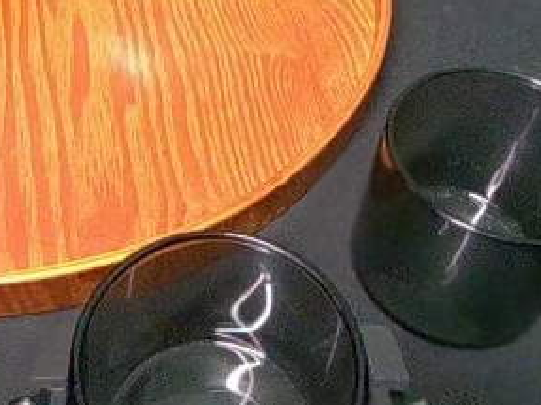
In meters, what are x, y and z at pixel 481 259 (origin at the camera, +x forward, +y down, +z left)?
(0.202, 0.014, -0.054)

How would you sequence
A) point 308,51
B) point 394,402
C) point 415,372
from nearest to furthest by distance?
1. point 394,402
2. point 415,372
3. point 308,51

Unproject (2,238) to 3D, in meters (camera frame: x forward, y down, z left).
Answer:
(0.244, 0.012, 0.090)

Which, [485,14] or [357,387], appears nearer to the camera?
[357,387]

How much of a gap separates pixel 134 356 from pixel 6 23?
180mm

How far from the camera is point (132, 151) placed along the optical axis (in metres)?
0.27

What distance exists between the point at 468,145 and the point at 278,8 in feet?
0.38

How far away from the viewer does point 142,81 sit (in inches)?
11.56

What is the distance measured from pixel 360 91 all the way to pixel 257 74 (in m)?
0.04

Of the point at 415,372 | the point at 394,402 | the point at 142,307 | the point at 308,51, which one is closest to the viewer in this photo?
the point at 394,402

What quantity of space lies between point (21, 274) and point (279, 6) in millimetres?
173

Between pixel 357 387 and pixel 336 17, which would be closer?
pixel 357 387

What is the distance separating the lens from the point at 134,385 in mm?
199

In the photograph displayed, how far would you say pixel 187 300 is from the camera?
0.20m

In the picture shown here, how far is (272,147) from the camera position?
278 millimetres

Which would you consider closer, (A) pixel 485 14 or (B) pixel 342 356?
(B) pixel 342 356

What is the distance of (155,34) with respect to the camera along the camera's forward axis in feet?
1.02

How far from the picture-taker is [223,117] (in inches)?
11.19

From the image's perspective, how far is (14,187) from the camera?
0.26m

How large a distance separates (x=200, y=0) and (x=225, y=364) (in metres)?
0.18

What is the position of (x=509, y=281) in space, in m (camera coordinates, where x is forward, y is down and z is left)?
(0.208, 0.021, -0.063)

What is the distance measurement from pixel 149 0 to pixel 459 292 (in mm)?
190

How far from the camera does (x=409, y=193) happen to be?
20.4cm
